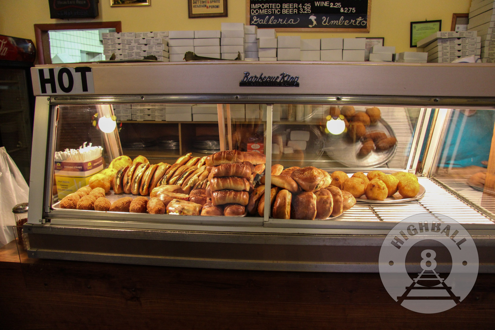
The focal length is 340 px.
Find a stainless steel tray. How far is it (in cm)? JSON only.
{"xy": [352, 148], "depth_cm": 151.7}
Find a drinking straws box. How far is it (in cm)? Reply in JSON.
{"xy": [76, 168], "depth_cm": 138.8}
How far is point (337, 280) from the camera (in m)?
1.106
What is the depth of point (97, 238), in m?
1.134
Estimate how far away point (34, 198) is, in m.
1.136
